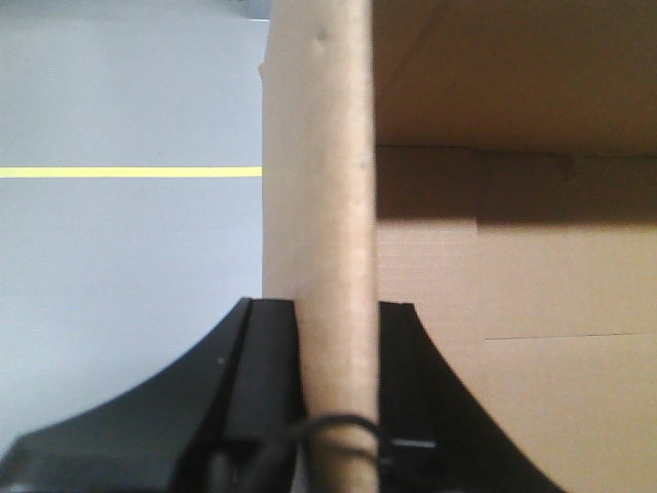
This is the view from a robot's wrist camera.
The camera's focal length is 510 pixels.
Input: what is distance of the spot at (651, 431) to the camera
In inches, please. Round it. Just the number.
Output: 13
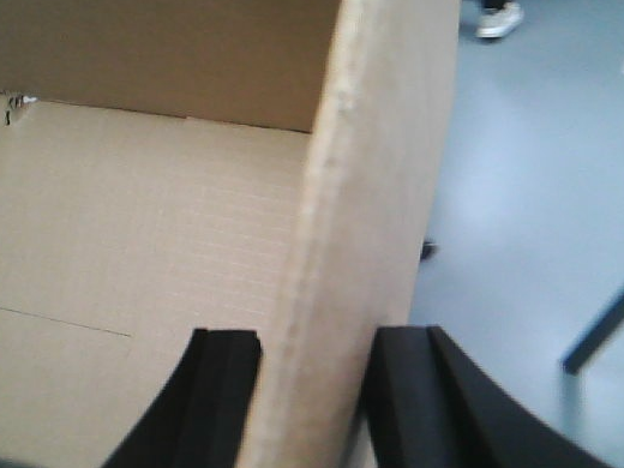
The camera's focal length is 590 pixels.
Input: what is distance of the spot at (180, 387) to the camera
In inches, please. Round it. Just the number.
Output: 4
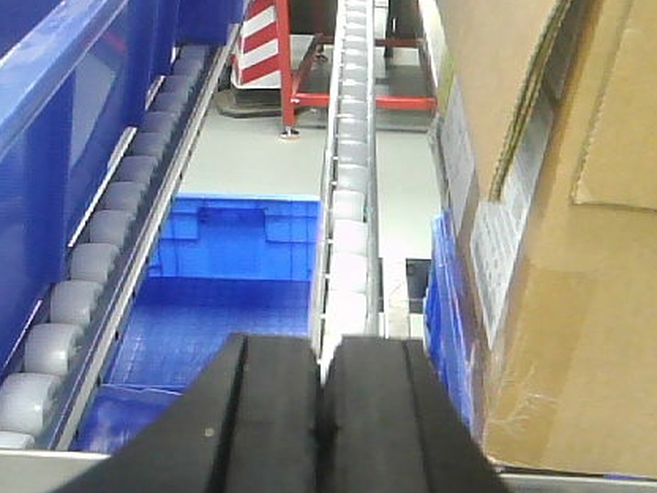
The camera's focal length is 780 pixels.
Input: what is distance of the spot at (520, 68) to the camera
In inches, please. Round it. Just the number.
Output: 10
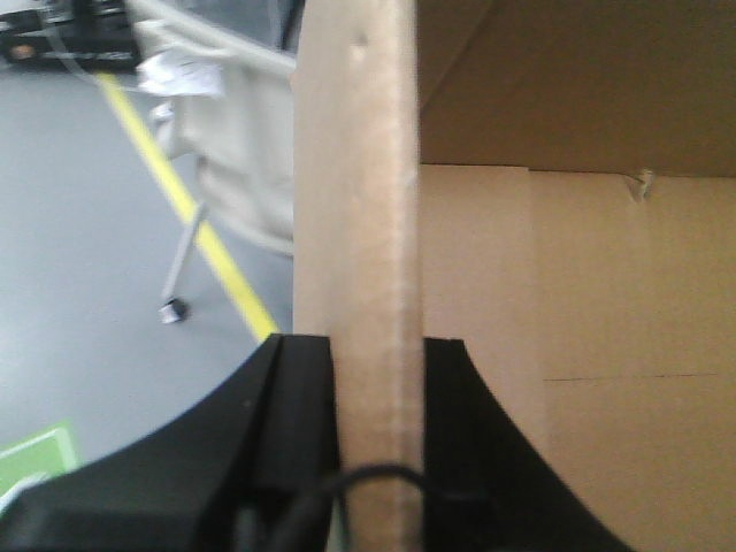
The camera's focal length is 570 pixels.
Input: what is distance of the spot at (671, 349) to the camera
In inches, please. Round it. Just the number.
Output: 14
